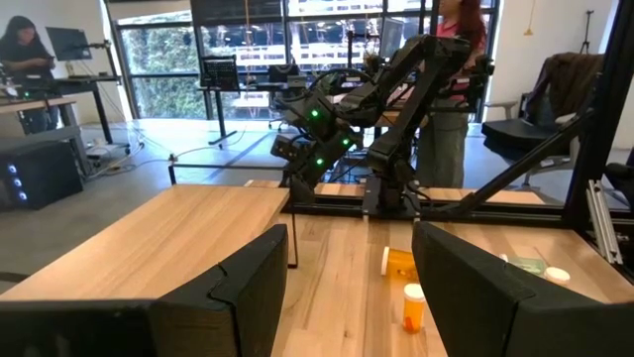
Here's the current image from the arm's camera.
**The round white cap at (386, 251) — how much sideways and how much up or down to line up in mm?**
Right by 96 mm / down by 227 mm

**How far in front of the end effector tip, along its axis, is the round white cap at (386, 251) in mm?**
353 mm

